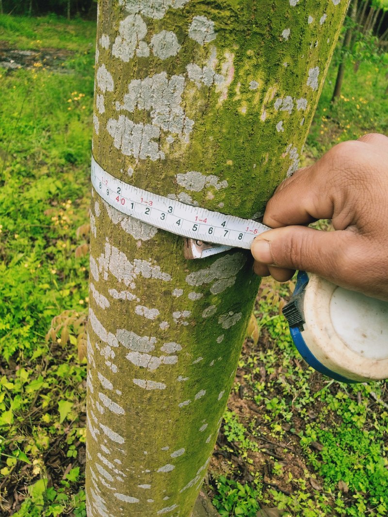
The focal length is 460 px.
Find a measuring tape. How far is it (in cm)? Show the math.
Pixel: (175, 213)
Endpoints: (91, 182), (253, 239)
Apparent size = sqrt((253 - 91)**2 + (239 - 182)**2) = 172 px
True size ~ 9.0 cm
Distance from the camera = focal length * true size / apparent size = 460 * 9.0 / 172 = 24.1 cm
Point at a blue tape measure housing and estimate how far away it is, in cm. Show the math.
Pixel: (303, 344)
Endpoints: (298, 273), (334, 379)
Apparent size = sqrt((334 - 298)**2 + (379 - 273)**2) = 112 px
True size ~ 6.6 cm
Distance from the camera = focal length * true size / apparent size = 460 * 6.6 / 112 = 27.1 cm
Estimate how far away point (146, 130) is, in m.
0.220
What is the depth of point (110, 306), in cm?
28.3
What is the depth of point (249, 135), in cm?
21.9
